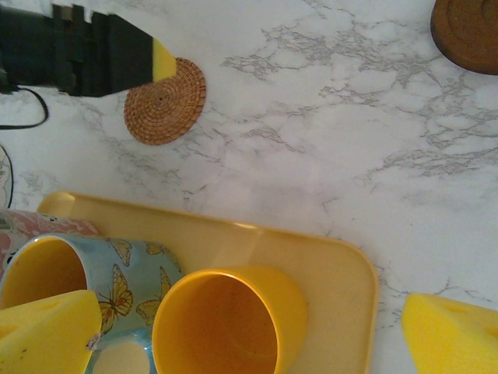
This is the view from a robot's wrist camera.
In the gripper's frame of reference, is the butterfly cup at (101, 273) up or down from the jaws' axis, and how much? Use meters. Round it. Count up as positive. -0.06
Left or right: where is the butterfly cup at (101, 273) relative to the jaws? left
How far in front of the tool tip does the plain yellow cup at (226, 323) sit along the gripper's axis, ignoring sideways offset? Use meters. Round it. 0.12
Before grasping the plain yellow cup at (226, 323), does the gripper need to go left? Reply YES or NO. YES
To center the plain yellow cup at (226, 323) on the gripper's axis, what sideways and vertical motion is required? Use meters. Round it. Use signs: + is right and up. (-0.02, -0.14)
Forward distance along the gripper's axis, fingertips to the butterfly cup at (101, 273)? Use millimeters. 87
